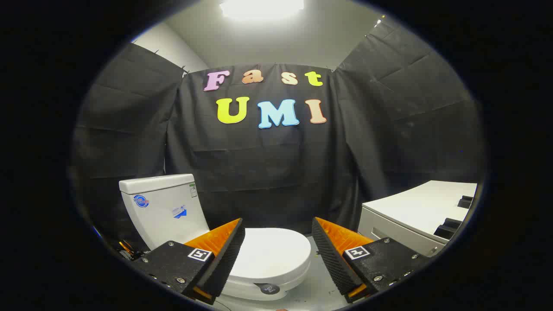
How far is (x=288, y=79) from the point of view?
4.334ft

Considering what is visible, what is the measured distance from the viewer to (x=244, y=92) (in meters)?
1.22

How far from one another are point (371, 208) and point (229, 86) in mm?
1585

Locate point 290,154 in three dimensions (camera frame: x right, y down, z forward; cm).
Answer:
(7.7, -6.6, 118.2)

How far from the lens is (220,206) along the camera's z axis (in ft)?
3.44

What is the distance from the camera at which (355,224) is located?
2.866ft

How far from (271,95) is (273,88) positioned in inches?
4.49

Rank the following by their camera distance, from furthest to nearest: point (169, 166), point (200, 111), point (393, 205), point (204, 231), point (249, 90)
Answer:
point (249, 90) → point (200, 111) → point (169, 166) → point (204, 231) → point (393, 205)

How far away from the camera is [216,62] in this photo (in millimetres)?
2046

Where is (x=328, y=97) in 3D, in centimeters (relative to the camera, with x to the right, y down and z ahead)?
(51.5, -78.0, 131.5)

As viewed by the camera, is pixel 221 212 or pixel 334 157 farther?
pixel 334 157

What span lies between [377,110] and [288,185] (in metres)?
0.99

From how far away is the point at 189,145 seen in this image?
102.3 centimetres

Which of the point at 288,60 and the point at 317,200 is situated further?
the point at 288,60

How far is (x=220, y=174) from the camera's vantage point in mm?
1075

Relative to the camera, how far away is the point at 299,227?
44.28 inches

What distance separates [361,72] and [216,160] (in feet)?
5.21

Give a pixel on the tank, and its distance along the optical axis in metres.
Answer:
(166,207), 0.335 metres
